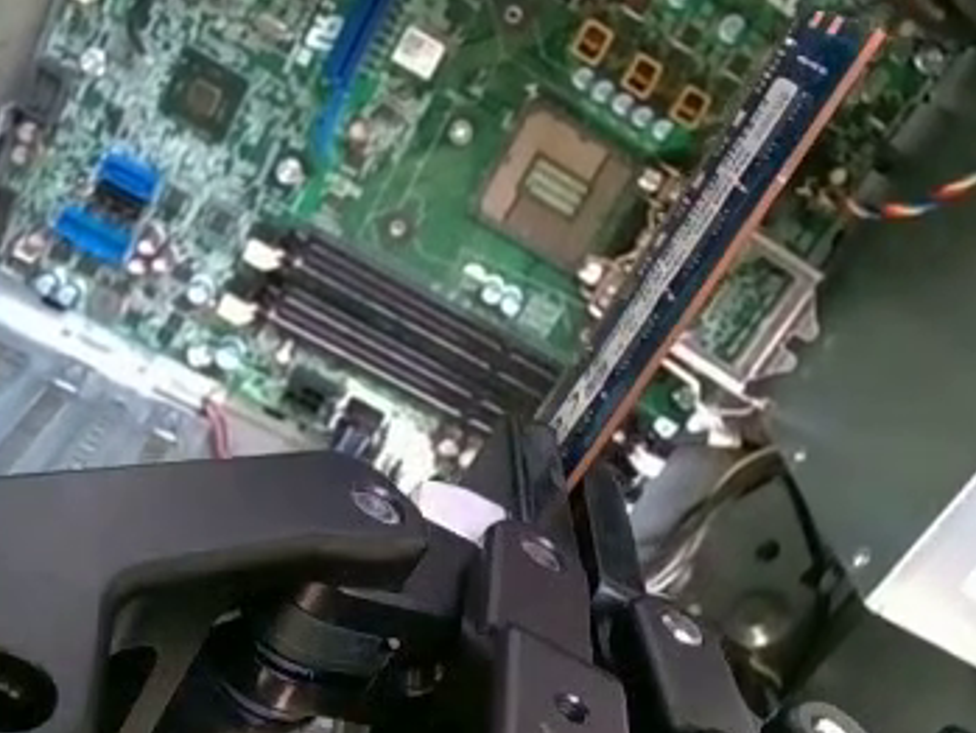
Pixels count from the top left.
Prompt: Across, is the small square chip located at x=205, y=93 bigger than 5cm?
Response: no

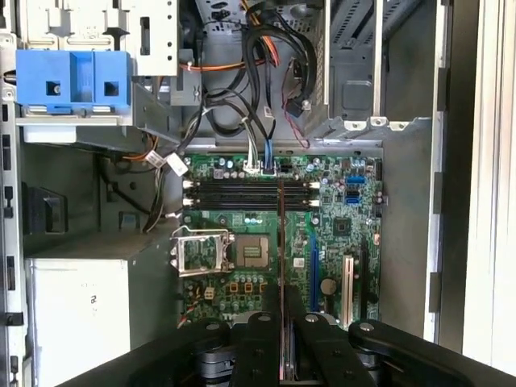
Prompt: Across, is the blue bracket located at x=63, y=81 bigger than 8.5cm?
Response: no

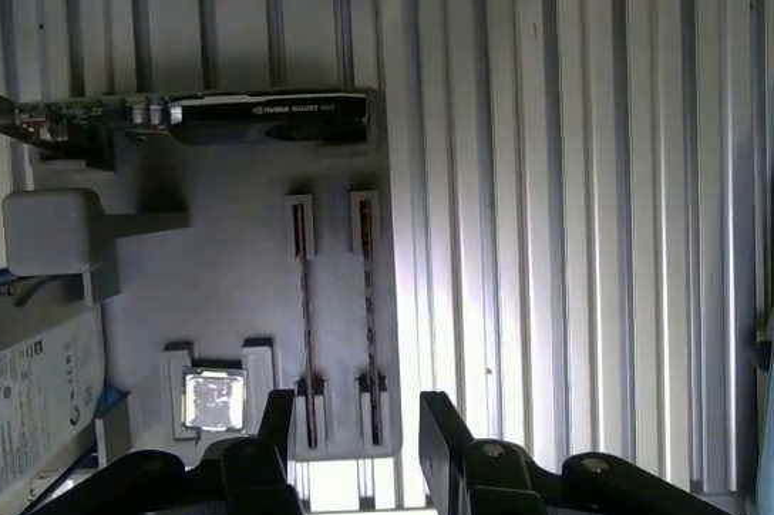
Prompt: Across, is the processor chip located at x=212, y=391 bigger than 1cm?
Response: yes

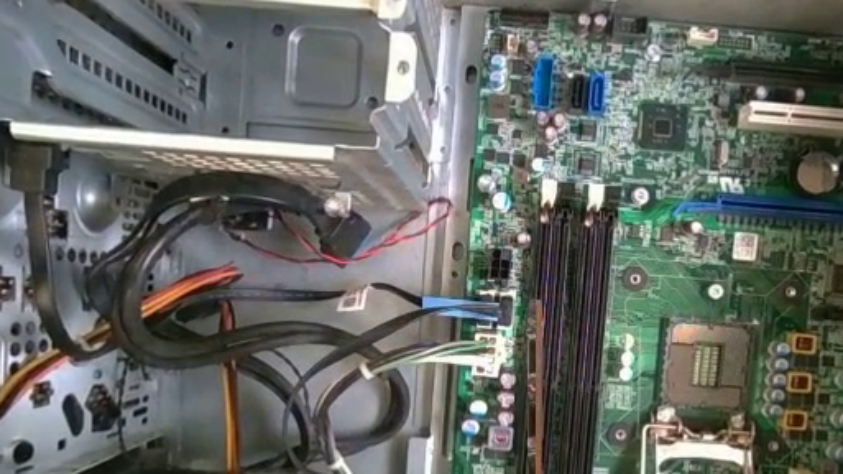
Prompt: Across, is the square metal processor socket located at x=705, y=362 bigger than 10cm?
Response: no

